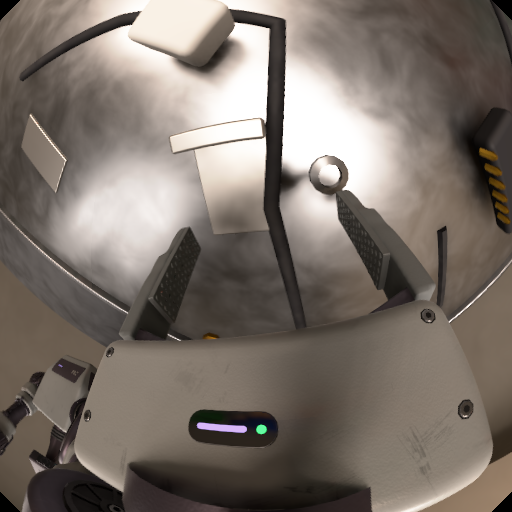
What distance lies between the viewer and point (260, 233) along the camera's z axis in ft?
0.579

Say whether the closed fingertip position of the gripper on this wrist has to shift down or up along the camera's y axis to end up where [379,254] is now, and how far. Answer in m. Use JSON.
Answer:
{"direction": "down", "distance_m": 0.023}

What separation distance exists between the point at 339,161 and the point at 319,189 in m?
0.026

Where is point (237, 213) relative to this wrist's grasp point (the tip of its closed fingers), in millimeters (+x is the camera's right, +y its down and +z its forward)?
(-20, -10, 19)

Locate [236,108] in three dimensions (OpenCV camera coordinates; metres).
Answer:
(-0.013, -0.101, 0.119)

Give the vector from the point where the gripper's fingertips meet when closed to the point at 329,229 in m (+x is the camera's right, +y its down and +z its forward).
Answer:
(0.057, 0.002, 0.025)

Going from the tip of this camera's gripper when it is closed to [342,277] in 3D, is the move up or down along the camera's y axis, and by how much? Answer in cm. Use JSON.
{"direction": "down", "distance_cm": 4.6}

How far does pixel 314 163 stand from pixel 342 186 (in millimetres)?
27

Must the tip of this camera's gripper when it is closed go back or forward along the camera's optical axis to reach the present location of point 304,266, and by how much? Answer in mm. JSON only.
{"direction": "forward", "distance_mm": 50}

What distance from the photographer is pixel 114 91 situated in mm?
104

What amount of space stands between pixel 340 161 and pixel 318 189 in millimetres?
27

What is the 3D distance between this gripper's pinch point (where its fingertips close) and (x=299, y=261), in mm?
65

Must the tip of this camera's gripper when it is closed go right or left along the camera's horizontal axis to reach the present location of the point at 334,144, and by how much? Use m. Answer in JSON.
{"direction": "right", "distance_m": 0.051}

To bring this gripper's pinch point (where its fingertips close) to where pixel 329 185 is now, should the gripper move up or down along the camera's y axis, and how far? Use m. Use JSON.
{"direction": "up", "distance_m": 0.029}

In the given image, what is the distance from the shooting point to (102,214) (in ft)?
0.564

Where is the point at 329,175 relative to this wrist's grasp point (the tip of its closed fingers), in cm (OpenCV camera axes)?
(4.9, -3.6, -0.3)

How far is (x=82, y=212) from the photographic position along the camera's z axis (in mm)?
171

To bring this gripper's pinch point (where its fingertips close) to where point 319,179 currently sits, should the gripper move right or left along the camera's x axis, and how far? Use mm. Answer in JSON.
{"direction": "right", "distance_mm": 42}

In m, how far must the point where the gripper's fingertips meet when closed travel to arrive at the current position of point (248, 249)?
0.048

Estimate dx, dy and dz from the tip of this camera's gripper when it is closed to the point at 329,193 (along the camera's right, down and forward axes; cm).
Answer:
(5.0, -2.3, 0.1)
